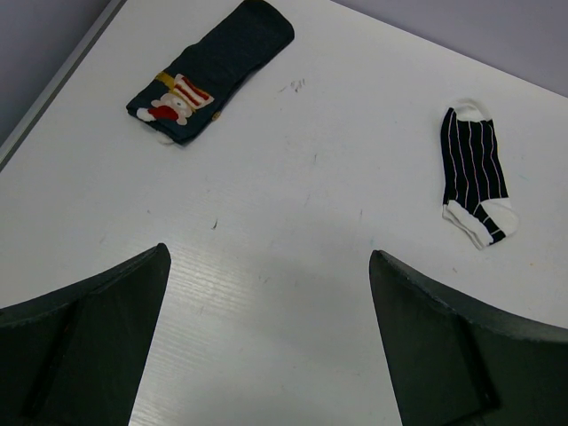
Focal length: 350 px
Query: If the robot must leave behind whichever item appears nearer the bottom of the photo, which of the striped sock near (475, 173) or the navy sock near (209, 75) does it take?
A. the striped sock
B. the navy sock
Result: B. the navy sock
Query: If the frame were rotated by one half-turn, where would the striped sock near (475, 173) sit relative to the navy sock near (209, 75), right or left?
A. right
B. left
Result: B. left
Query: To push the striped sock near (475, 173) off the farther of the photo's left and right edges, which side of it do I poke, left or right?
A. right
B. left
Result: A. right
